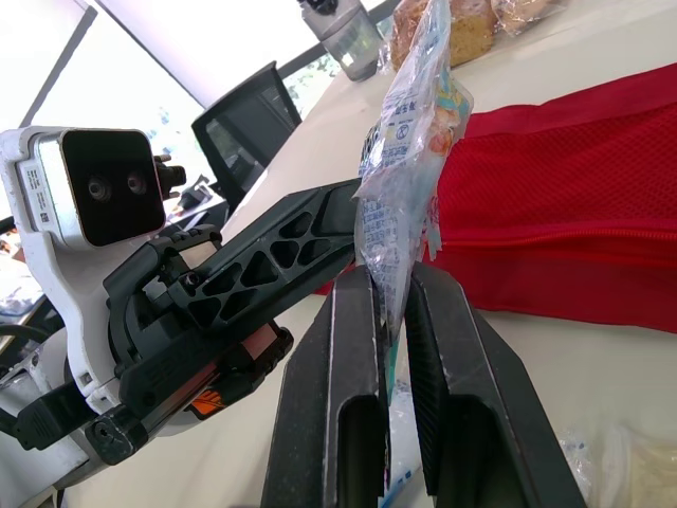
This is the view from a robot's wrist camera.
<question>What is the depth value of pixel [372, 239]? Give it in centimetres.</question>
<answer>roughly 9.2cm</answer>
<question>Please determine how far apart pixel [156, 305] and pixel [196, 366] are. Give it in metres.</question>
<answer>roughly 0.027m</answer>
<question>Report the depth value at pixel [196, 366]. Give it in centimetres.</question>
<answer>roughly 13.4cm</answer>
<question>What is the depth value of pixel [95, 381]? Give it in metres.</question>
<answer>roughly 0.134m</answer>
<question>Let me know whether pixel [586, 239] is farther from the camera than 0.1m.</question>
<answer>yes</answer>
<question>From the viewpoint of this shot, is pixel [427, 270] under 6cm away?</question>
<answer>no</answer>
